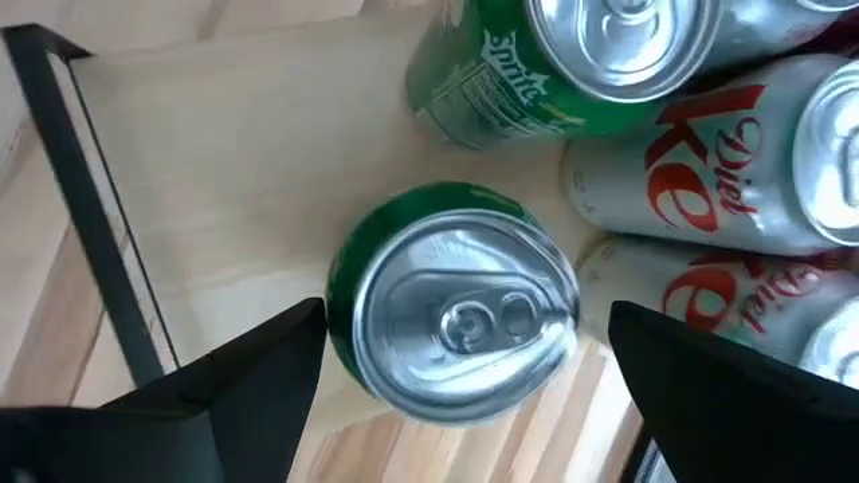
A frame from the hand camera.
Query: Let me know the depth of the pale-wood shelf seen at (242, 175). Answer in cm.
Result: 19.7 cm from the camera.
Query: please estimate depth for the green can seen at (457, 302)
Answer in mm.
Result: The depth is 103 mm.
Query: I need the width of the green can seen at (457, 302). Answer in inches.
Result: Roughly 2.2 in.
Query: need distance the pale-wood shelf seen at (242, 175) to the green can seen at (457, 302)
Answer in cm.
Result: It's about 14.0 cm.
